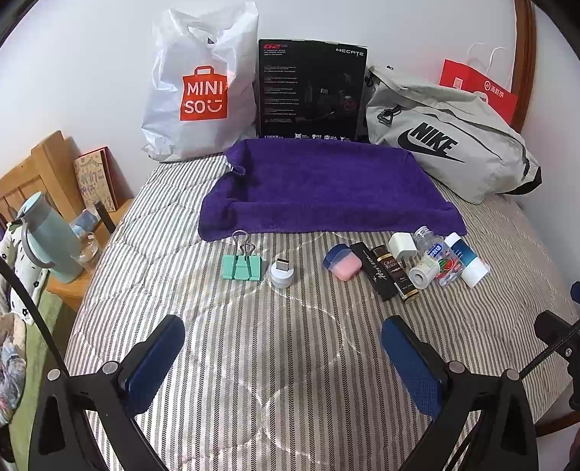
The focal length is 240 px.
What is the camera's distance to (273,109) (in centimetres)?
43.4

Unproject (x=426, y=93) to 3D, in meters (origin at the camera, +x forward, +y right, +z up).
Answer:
(0.351, 0.274, 0.289)

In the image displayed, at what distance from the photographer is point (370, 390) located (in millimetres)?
166

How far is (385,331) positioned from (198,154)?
1.495 ft

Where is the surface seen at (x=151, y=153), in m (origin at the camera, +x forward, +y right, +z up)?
(0.410, -0.285, 0.175)

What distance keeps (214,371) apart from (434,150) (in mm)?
495

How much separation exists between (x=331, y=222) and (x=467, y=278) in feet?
0.649

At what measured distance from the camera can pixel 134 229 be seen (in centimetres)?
30.2

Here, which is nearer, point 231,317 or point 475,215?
point 231,317

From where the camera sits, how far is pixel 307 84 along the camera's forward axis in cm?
39.5

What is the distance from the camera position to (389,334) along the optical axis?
99 millimetres

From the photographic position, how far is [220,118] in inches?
14.78

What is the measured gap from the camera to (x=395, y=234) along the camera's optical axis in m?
0.270

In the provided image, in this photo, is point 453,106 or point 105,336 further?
point 453,106

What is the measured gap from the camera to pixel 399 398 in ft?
0.515

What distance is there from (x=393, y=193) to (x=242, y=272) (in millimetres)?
277

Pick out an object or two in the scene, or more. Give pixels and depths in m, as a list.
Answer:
- purple towel (326,190): 0.359 m

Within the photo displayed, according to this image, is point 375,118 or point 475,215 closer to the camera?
point 475,215
